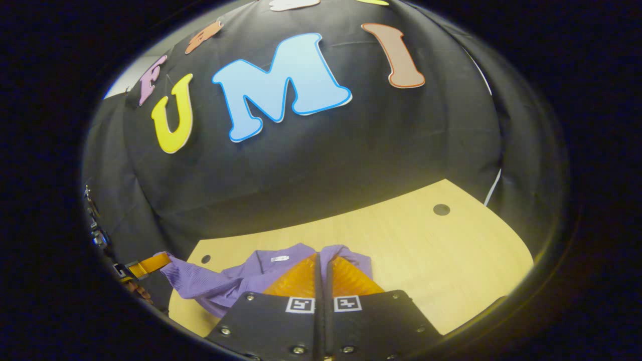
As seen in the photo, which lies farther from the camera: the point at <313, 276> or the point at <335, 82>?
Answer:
point at <335, 82>
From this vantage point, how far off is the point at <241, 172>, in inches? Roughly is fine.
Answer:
17
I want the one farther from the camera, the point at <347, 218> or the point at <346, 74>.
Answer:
point at <347, 218>
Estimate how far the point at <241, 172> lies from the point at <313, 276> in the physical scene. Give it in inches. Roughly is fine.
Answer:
17
